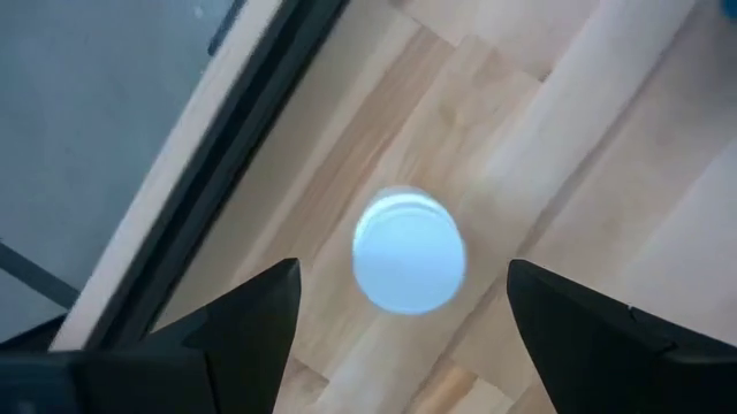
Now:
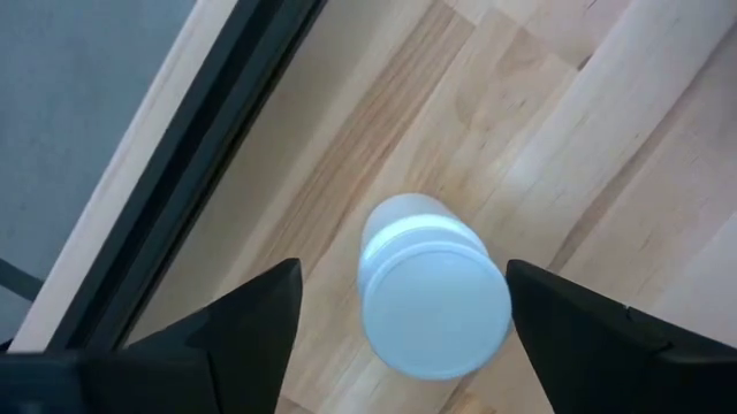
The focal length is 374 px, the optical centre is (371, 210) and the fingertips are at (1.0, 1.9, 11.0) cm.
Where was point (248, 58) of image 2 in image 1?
[268, 79]
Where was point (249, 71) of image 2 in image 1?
[268, 90]
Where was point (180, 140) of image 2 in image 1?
[212, 146]
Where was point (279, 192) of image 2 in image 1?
[289, 191]
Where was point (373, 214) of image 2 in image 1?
[369, 203]
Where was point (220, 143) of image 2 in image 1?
[243, 148]
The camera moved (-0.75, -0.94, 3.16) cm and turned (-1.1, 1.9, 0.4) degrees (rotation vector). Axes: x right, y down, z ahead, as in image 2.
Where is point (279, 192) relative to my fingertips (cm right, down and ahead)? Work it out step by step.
In image 1: (289, 191)
Lens distortion: small
Corrected for the turn = (289, 191) rotated by (1.1, -1.9, -0.4) degrees = (276, 184)
Parallax in y = 184 - 192 = -8 px, too small to triangulate
Depth by eye ≈ 16.0 cm
Right of the camera = (x - centre x) × depth / focal length = (279 - 371) × 16.0 / 374 = -3.9 cm
Down from the camera = (y - centre y) × depth / focal length = (192 - 210) × 16.0 / 374 = -0.8 cm
Offset = (right, down, depth) - fingertips = (-3.9, -0.8, 16.0) - (1.0, 1.9, 11.0) = (-4.9, -2.7, 5.0) cm
Between the fingers? no
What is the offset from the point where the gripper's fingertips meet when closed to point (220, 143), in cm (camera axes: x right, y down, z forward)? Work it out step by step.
In image 1: (243, 148)
Lens distortion: small
Corrected for the turn = (243, 148) rotated by (1.1, -1.9, -0.4) degrees = (228, 141)
Parallax in x = 228 - 220 = 8 px, too small to triangulate
Depth by eye ≈ 14.4 cm
Right of the camera = (x - centre x) × depth / focal length = (220 - 371) × 14.4 / 374 = -5.8 cm
Down from the camera = (y - centre y) × depth / focal length = (143 - 210) × 14.4 / 374 = -2.6 cm
Offset = (right, down, depth) - fingertips = (-5.8, -2.6, 14.4) - (1.0, 1.9, 11.0) = (-6.8, -4.5, 3.4) cm
Between the fingers? no
